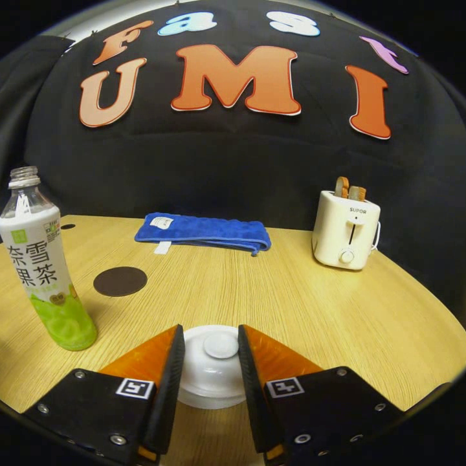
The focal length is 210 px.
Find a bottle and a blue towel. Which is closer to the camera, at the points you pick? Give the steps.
Bottle: at (29, 219), depth ~ 10.5 cm
Blue towel: at (167, 227), depth ~ 54.8 cm
Depths: 10.5 < 54.8
Closer to the camera: bottle
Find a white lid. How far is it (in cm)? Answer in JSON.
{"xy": [210, 377], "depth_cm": 10.5}
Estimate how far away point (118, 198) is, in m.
0.66
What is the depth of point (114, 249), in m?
0.45
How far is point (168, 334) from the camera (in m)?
0.13
